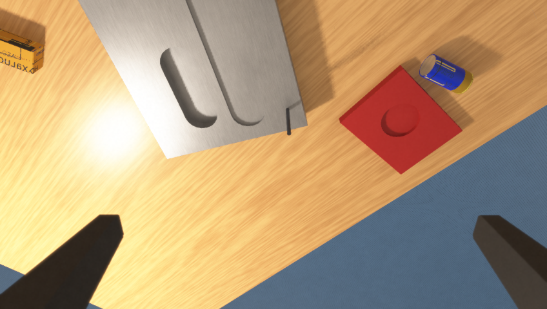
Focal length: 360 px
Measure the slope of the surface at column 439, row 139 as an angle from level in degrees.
0 degrees.
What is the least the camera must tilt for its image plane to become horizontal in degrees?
36 degrees.
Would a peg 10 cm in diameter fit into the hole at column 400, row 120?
Nope.
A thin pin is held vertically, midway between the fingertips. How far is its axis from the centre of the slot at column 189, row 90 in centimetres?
13 cm.
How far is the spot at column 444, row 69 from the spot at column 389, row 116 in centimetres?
8 cm.
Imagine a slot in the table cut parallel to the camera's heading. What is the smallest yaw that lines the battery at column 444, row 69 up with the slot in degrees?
65 degrees.
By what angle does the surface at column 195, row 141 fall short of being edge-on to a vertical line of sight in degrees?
90 degrees.
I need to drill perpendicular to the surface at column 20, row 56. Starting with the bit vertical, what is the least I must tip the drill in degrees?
0 degrees.
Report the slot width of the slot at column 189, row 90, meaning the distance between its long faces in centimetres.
4 cm.
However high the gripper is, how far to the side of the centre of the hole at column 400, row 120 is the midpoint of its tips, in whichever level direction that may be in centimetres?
20 cm.
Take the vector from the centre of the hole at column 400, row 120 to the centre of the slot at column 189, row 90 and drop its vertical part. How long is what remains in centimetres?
25 cm.
